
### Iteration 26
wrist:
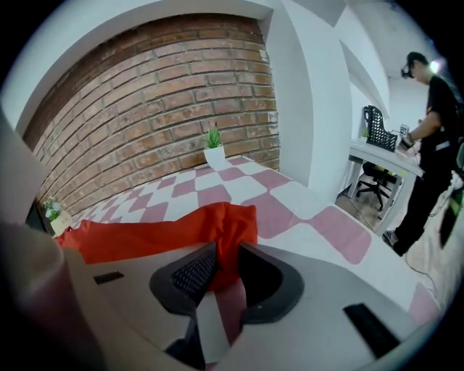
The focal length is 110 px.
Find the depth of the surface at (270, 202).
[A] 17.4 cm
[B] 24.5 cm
[A] 17.4 cm

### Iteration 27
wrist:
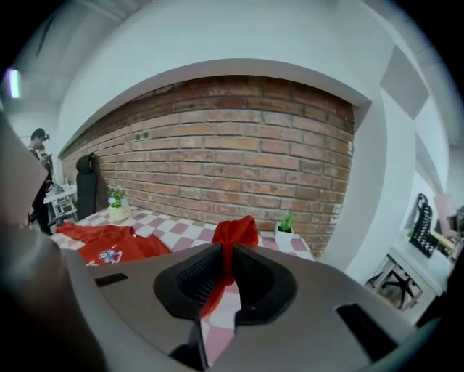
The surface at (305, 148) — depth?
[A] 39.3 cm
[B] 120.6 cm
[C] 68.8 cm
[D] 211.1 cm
[A] 39.3 cm
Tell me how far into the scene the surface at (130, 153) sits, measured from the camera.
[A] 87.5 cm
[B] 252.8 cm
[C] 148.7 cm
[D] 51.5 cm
[D] 51.5 cm
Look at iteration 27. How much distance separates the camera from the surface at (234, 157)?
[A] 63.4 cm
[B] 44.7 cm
[B] 44.7 cm
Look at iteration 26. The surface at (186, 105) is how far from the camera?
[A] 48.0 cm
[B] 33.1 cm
[B] 33.1 cm

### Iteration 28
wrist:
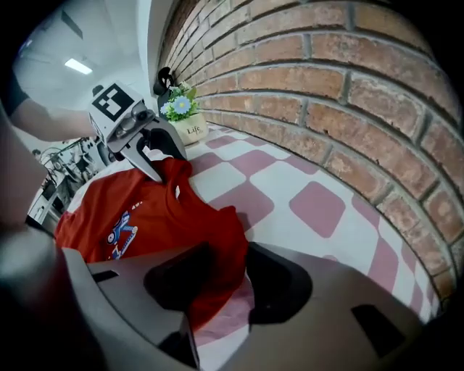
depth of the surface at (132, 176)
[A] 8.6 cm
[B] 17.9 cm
[B] 17.9 cm
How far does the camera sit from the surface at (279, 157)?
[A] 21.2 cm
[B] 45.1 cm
[A] 21.2 cm
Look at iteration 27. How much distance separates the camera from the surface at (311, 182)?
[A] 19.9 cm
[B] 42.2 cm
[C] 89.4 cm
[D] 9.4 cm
[B] 42.2 cm

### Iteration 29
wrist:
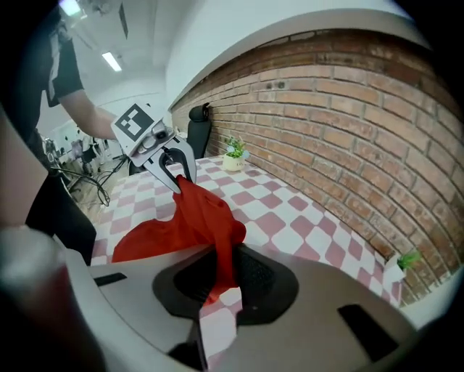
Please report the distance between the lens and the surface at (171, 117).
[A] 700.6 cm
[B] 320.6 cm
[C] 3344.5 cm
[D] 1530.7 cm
[B] 320.6 cm
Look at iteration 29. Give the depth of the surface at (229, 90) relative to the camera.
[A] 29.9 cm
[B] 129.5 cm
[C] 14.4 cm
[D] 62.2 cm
[D] 62.2 cm
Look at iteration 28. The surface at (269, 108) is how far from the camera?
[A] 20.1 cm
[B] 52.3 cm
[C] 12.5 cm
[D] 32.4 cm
[A] 20.1 cm
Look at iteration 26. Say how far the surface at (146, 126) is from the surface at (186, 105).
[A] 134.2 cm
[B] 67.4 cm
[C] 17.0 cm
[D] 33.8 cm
[C] 17.0 cm
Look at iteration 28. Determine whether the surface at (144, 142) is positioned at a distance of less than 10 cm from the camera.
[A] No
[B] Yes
[A] No
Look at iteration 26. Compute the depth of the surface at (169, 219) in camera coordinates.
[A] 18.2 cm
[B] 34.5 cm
[A] 18.2 cm
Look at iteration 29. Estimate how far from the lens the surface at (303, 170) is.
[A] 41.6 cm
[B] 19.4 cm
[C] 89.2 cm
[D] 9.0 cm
[A] 41.6 cm
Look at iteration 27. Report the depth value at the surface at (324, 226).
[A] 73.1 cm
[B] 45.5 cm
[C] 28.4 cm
[B] 45.5 cm
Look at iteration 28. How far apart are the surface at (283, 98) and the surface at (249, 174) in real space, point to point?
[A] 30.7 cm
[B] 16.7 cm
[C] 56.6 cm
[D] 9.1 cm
[B] 16.7 cm
